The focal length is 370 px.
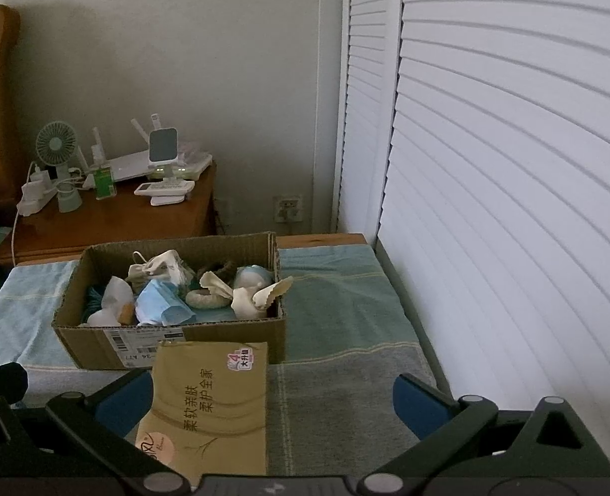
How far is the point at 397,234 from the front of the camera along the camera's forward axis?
0.50 metres

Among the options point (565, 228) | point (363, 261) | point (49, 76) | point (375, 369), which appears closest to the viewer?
point (565, 228)

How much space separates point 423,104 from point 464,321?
0.24m

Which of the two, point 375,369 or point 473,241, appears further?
point 375,369

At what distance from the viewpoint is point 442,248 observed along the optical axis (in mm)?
367

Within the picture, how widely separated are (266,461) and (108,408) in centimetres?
16.0

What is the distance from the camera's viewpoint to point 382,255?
553 millimetres

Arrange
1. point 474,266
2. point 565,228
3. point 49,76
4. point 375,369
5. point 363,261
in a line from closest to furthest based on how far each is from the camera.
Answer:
point 565,228
point 474,266
point 375,369
point 363,261
point 49,76

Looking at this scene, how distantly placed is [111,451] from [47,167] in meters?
1.01

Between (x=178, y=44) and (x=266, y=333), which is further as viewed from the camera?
(x=178, y=44)

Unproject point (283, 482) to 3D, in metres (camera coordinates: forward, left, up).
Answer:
(0.053, 0.003, -0.039)

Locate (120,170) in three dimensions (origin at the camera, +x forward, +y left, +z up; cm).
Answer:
(83.2, 45.2, 20.3)

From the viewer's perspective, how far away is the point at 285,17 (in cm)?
80.3

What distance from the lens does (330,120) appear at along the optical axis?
0.95m

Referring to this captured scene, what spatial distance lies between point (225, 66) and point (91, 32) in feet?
1.24

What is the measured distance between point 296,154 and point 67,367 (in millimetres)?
817

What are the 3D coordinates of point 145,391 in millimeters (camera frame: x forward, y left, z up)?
(112, 54, -48)

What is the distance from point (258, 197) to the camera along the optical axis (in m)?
1.07

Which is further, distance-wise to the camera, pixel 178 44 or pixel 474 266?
pixel 178 44

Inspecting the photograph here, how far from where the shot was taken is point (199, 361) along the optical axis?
0.28 m

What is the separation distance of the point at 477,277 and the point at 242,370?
21.3cm

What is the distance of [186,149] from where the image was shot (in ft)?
2.92

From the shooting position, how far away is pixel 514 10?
20.1cm
